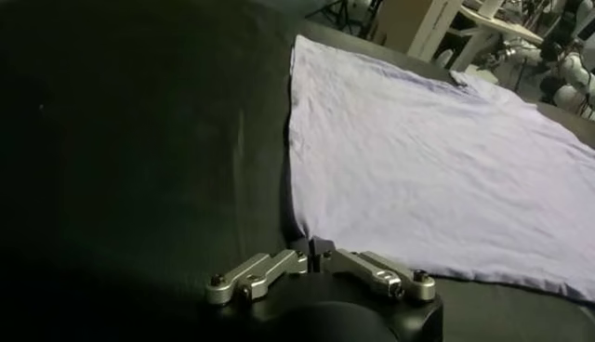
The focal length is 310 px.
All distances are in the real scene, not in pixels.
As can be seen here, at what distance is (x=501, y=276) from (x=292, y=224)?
0.192 meters

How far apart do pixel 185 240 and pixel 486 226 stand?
287 millimetres

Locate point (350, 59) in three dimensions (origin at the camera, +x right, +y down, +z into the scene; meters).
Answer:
(0.089, -0.188, 0.512)

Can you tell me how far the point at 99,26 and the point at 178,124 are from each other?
8.14 inches

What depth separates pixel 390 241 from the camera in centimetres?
26.0

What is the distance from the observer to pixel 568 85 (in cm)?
170.9

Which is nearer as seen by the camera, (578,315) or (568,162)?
(578,315)

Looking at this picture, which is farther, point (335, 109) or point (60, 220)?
point (335, 109)

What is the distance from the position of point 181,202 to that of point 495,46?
8.280 ft

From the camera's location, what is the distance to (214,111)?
1.043ft

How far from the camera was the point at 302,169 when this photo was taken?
291 millimetres

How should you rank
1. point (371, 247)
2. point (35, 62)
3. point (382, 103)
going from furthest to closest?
point (382, 103) > point (35, 62) > point (371, 247)

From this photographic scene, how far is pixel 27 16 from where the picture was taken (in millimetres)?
344

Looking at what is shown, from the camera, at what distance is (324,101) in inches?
15.60

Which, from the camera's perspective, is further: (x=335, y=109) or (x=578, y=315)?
(x=335, y=109)

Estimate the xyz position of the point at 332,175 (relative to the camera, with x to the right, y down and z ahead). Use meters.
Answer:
(0.033, 0.003, 0.298)

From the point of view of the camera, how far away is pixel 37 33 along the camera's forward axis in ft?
1.073

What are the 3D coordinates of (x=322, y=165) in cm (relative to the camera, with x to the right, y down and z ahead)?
(2.4, -0.6, 30.3)

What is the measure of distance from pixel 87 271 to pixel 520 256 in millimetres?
357

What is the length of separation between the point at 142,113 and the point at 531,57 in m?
2.467

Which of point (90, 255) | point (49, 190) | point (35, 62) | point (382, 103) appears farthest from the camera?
point (382, 103)

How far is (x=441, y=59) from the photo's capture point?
287.1 centimetres

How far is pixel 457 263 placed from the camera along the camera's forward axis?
10.35 inches
